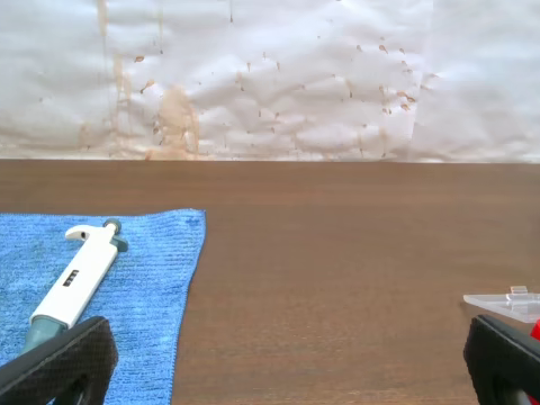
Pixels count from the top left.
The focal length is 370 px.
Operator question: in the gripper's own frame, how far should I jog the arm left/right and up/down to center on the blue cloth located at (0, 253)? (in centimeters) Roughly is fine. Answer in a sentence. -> It's 31 cm to the left and 14 cm down in the gripper's frame.
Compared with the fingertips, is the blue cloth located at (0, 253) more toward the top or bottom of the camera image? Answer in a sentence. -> The blue cloth located at (0, 253) is nearer the top of the camera image than the fingertips.
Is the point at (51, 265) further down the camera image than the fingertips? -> No.
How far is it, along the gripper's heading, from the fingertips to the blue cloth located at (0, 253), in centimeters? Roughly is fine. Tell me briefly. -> 23 cm ahead.
